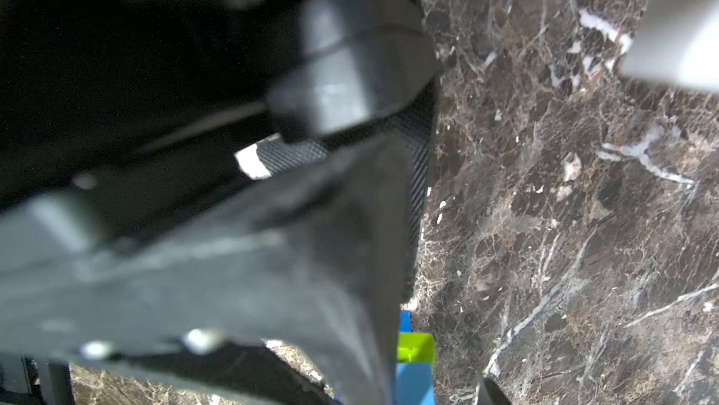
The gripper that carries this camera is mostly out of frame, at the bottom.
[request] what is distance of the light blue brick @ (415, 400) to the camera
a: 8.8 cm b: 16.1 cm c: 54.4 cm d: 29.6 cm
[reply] a
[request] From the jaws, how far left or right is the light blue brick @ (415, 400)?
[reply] right: 0.6 cm
